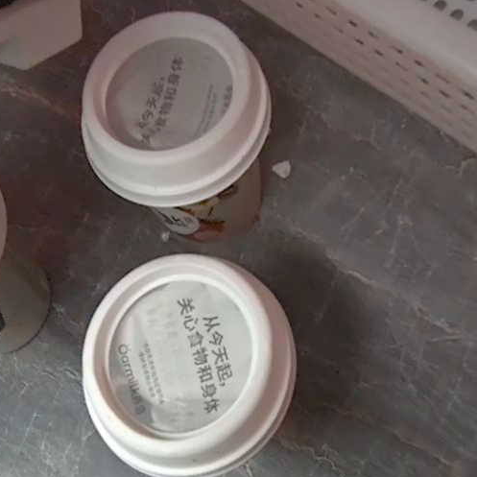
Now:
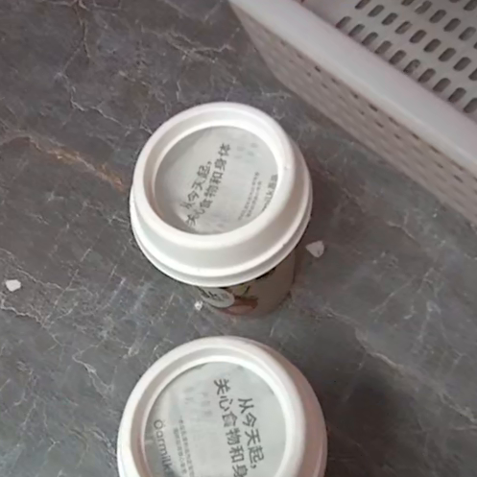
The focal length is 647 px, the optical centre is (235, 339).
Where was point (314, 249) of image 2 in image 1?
[280, 169]
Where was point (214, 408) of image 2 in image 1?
[179, 328]
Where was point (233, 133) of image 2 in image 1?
[185, 46]
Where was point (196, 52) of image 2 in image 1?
out of view
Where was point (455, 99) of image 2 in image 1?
out of view
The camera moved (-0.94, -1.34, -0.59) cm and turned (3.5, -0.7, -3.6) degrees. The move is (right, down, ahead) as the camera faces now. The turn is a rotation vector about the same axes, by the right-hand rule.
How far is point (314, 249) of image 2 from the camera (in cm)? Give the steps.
Match in image 1: (280, 169)
Lens distortion: small, but non-square pixels can throw off triangulation
Estimated depth ≈ 31.8 cm
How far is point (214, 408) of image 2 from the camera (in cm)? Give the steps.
Match in image 1: (179, 328)
Lens distortion: small, but non-square pixels can throw off triangulation
Estimated depth ≈ 22.8 cm
